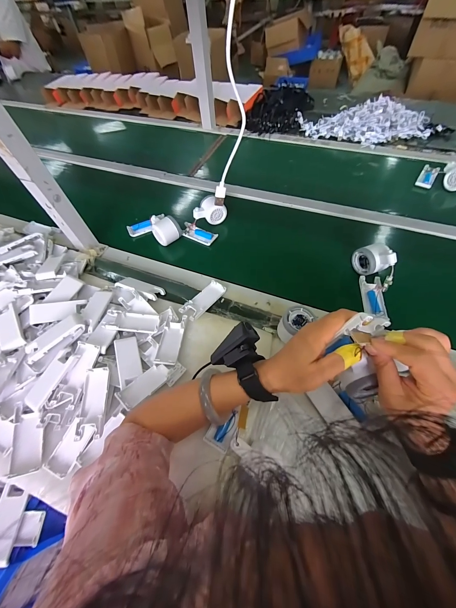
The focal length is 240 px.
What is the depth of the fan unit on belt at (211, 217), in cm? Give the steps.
Edge pixels: (215, 197), (196, 241)
Real span ≈ 12.7 cm
Apparent span = √((215 − 196)² + (241 − 197)²) = 48 px
Distance from the camera = focal length × real span / apparent span = 240 × 12.7 / 48 = 63.5 cm
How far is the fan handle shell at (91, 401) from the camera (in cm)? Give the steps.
Edge pixels: (105, 367), (95, 435)
Real span ≈ 10.9 cm
Apparent span = √((105 − 95)² + (435 − 367)²) = 69 px
Distance from the camera = focal length × real span / apparent span = 240 × 10.9 / 69 = 37.9 cm
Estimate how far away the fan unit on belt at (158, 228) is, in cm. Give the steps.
Edge pixels: (127, 230), (182, 230)
Real span ≈ 14.1 cm
Apparent span = 182 − 127 = 55 px
Distance from the camera = focal length × real span / apparent span = 240 × 14.1 / 55 = 61.5 cm
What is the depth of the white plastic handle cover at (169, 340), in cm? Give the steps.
Edge pixels: (176, 322), (164, 364)
Real span ≈ 8.1 cm
Apparent span = √((176 − 164)² + (364 − 322)²) = 44 px
Distance from the camera = focal length × real span / apparent span = 240 × 8.1 / 44 = 44.2 cm
